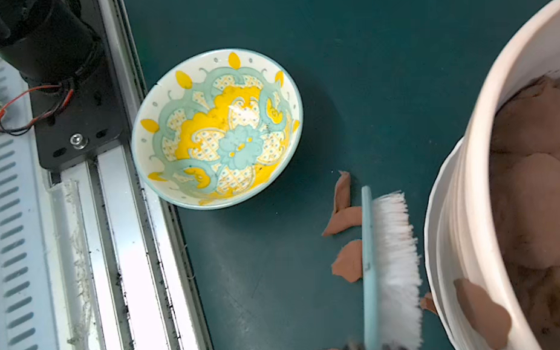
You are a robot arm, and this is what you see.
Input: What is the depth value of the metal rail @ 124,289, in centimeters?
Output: 35.5
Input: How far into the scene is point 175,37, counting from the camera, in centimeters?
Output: 43.6
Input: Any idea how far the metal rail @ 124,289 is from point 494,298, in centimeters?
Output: 29.9
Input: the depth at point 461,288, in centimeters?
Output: 14.1
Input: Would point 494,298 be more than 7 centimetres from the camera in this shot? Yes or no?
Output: Yes.
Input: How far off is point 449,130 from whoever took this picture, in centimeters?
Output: 33.2
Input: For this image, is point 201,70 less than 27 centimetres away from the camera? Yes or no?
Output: No.
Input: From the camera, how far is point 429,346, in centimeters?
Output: 28.3
